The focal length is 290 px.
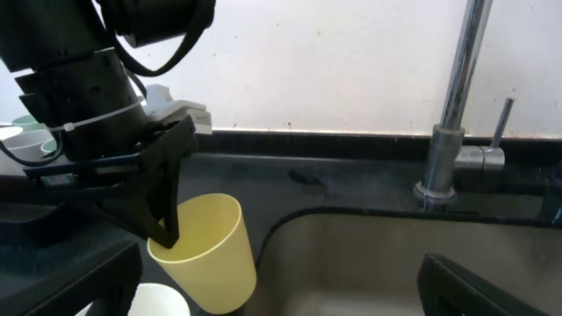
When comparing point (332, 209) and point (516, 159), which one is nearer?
point (332, 209)

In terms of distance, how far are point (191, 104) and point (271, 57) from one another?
23.5 cm

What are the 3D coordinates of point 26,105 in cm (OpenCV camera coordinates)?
(-14.4, -3.1, 16.3)

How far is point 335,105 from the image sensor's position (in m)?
0.479

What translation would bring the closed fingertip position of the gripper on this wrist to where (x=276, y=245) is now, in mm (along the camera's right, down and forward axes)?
(-4, 65, 240)

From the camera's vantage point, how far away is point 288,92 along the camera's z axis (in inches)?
18.98

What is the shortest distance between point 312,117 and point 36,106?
15.24 inches

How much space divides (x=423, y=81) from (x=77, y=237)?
1.738 feet

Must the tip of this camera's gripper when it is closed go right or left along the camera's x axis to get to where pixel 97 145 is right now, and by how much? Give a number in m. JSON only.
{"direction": "left", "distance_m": 0.114}

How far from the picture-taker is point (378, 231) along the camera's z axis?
13.89 inches

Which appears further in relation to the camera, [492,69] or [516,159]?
[516,159]

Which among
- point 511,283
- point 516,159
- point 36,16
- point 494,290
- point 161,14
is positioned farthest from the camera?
point 516,159

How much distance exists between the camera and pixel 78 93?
166mm

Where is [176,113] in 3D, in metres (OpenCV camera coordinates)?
(-0.085, -0.039, 0.236)

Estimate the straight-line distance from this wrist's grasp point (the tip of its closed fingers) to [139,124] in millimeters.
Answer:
154

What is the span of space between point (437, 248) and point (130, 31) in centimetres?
35.8

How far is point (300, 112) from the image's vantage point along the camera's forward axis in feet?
1.622

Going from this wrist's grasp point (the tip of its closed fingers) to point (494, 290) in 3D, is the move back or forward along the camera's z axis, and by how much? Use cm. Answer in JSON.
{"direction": "back", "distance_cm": 2.6}

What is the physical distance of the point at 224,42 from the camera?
18.18 inches

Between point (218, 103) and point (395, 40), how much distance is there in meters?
0.303

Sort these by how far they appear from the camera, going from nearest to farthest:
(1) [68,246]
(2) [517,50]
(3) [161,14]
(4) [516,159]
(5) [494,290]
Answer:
(5) [494,290], (3) [161,14], (1) [68,246], (2) [517,50], (4) [516,159]

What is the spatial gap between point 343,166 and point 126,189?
0.372m

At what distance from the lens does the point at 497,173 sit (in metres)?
0.381

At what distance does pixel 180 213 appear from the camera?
26.0 cm

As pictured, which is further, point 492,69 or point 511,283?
point 492,69

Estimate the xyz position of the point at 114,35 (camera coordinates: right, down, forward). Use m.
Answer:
(-0.106, -0.081, 0.184)

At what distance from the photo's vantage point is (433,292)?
9.0 cm
